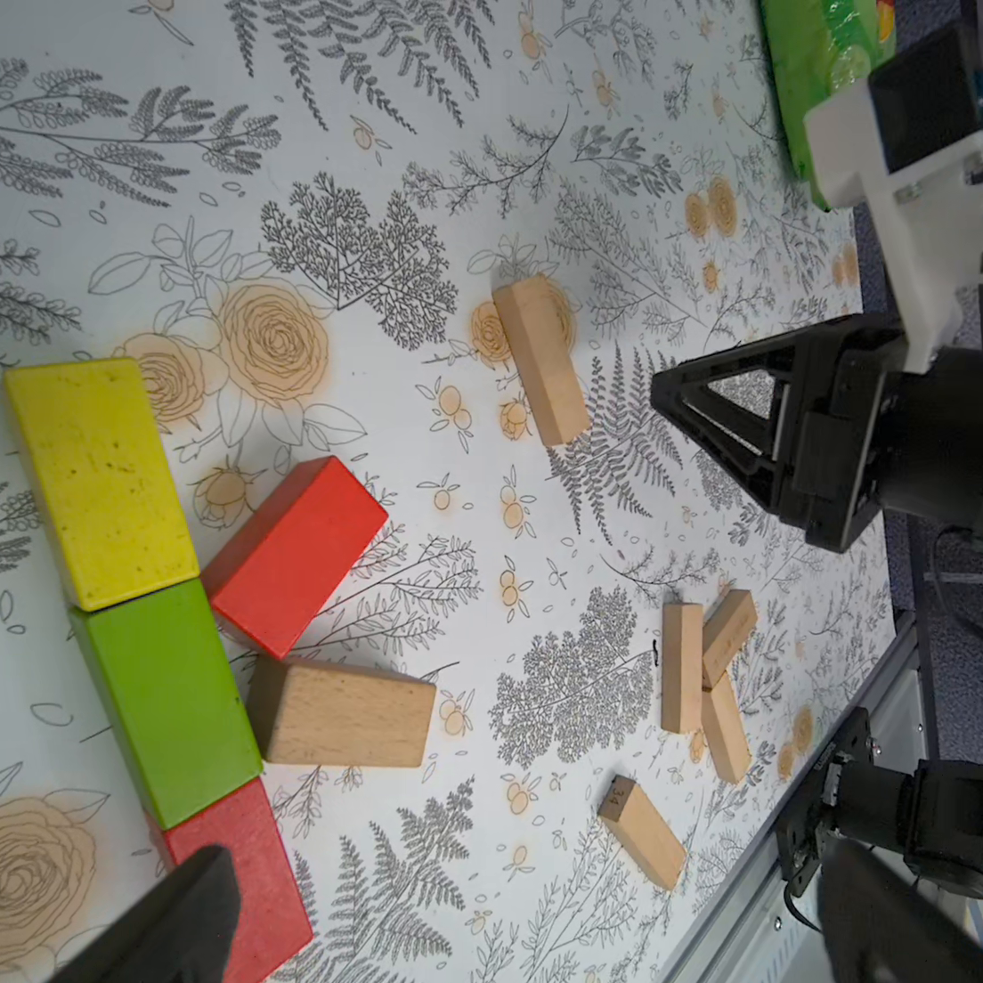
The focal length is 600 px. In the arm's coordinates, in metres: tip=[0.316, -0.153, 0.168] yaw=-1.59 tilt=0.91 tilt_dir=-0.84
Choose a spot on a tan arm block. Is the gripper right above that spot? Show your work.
Tan arm block: at (339, 713)
Where the gripper would land: (248, 738)
Error right in the image ≈ 0.030 m
Error up in the image ≈ 0.003 m
Image right, in the arm's axes = (cos(yaw), sin(yaw)) = (cos(-1.59), sin(-1.59)) = (-0.019, -1.000)
Image up, in the arm's axes = (-sin(yaw), cos(yaw)) = (1.000, -0.019)
Move = error right × image right + error up × image up = 0.030 × (-0.019, -1.000) + 0.003 × (1.000, -0.019) = (0.002, -0.030) m
Goal = tip + move = (0.316, -0.153) + (0.002, -0.030) = (0.318, -0.183) m
Length of the move = √(0.002² + (-0.030)²) = 0.030 m
Lined up (within 0.02 m)? 0.030 ≥ 0.02, so no
